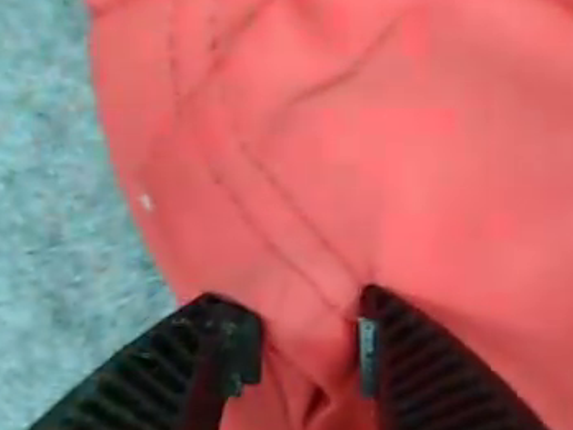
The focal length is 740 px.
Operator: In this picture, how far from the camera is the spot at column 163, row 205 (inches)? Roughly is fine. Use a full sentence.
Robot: The spot at column 163, row 205 sits 4 inches from the camera.
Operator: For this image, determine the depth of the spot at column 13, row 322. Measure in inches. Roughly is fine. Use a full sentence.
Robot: Measured from the camera, the spot at column 13, row 322 is 5 inches away.
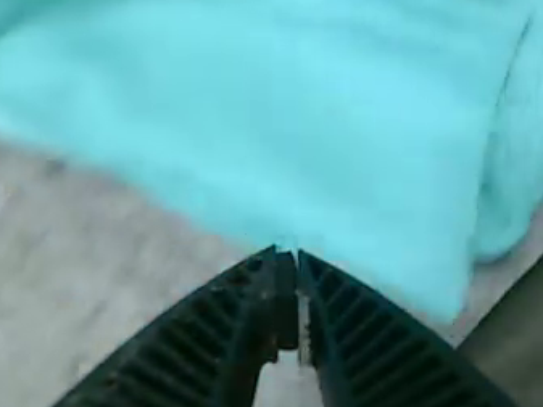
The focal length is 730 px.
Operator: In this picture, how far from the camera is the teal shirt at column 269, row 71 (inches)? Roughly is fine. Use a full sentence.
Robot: The teal shirt at column 269, row 71 sits 7 inches from the camera.
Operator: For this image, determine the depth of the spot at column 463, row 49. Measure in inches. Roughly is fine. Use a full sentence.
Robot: Measured from the camera, the spot at column 463, row 49 is 7 inches away.
